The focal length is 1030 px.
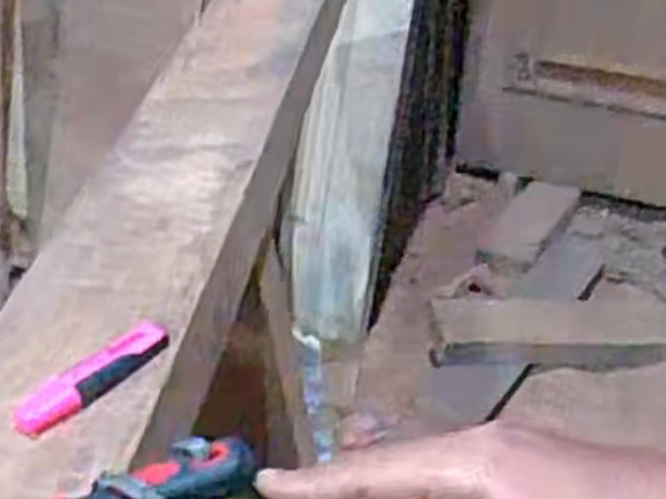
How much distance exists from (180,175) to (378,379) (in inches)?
36.17

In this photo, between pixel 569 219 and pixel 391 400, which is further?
pixel 569 219

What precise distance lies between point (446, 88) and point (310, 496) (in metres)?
1.621

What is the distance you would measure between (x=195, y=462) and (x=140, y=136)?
465 mm

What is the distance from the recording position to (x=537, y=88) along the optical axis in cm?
211.5

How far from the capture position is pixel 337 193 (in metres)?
1.768

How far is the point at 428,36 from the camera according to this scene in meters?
1.752

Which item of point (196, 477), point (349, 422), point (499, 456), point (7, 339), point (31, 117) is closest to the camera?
point (499, 456)

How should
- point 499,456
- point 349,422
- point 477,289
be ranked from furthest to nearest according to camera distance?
point 477,289, point 349,422, point 499,456

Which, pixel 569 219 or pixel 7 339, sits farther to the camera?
pixel 569 219

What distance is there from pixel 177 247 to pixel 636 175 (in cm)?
147.5

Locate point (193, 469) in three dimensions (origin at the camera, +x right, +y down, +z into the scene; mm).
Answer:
(-74, 117, 572)

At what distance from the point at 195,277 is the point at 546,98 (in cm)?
153.1

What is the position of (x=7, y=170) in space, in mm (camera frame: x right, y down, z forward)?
(-691, -170, 2283)

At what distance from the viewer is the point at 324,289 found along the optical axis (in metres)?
1.835

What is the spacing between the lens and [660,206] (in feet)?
6.743

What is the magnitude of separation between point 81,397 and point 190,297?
12.1cm

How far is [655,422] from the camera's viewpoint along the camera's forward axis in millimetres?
1753

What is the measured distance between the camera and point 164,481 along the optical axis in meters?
0.571

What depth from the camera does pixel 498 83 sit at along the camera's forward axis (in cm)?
206.9

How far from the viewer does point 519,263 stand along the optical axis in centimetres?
189.7

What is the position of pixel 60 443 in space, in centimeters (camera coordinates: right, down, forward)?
(-15.8, 11.3, 63.4)
